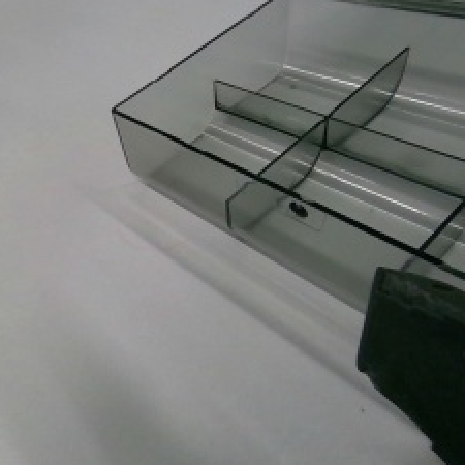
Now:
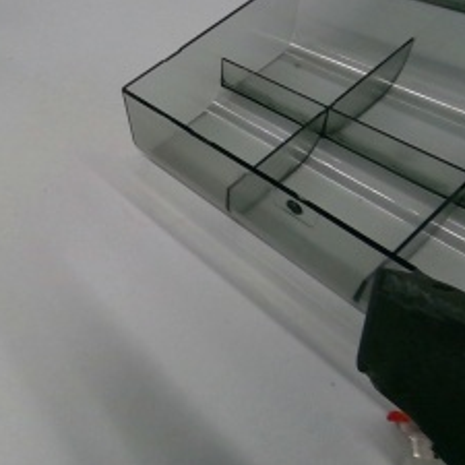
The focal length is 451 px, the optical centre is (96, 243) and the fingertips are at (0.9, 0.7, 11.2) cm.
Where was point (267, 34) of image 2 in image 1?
[259, 58]
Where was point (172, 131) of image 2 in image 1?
[169, 150]
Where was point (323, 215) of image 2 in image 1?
[331, 215]
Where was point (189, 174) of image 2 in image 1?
[187, 194]
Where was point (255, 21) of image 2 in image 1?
[246, 46]
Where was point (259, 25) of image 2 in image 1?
[250, 50]
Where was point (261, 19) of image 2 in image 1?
[252, 43]
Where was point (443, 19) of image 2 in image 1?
[438, 27]
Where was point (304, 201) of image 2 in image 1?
[309, 202]
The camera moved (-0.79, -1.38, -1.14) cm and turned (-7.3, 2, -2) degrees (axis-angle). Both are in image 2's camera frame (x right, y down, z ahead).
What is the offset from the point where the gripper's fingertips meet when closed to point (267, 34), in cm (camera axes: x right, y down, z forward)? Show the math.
In image 1: (259, 58)
Lens distortion: small
With the camera's turn undone = (259, 58) rotated by (7.3, -2, 2) degrees = (259, -4)
Disparity in y = -4 - 34 = -38 px
Pixels from centre = -4 - 243 = -247 px
Depth = (focal length * move down - pixels from centre * move ahead) / disparity = (451 * (-1.38) - (-247) * (-1.14)) / (-38) = (-622.38 - 281.58) / (-38) = -903.96 / (-38) = 23.8 cm
Right of the camera ~ 9.1 cm
Down from the camera ~ -11.2 cm
From the fingertips = (right, down, depth) - fingertips = (9.1, -11.2, 23.8) - (0.9, 0.7, 11.2) = (8.2, -11.9, 12.6) cm
Would the fingertips close on that exact spot? no
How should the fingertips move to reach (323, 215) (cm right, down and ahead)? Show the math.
In image 1: (331, 215)
Lens distortion: small
With the camera's turn undone = (331, 215) rotated by (7.3, -2, 2) degrees = (316, 166)
Disparity in y = 166 - 215 = -49 px
Pixels from centre = 166 - 243 = -77 px
Depth = (focal length * move down - pixels from centre * move ahead) / disparity = (451 * (-1.38) - (-77) * (-1.14)) / (-49) = (-622.38 - 87.78) / (-49) = -710.16 / (-49) = 14.5 cm
Right of the camera = (x - centre x) * depth / focal length = (323 - 96) * 14.5 / 451 = 7.3 cm
Down from the camera = (y - centre y) * depth / focal length = (215 - 243) * 14.5 / 451 = -0.9 cm
From the fingertips = (right, down, depth) - fingertips = (7.3, -0.9, 14.5) - (0.9, 0.7, 11.2) = (6.4, -1.6, 3.3) cm
Would the fingertips close on that exact spot? no
